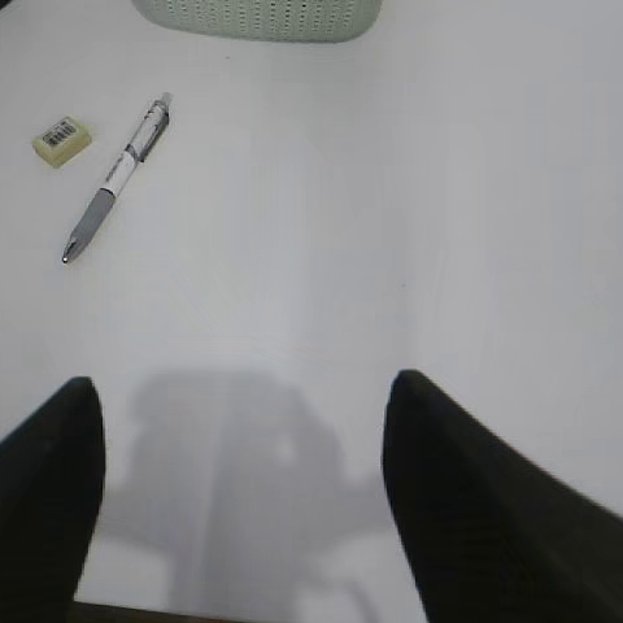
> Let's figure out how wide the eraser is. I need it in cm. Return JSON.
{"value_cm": 2.3}
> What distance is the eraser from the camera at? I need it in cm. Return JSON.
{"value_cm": 41.4}
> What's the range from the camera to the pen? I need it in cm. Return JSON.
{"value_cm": 40.5}
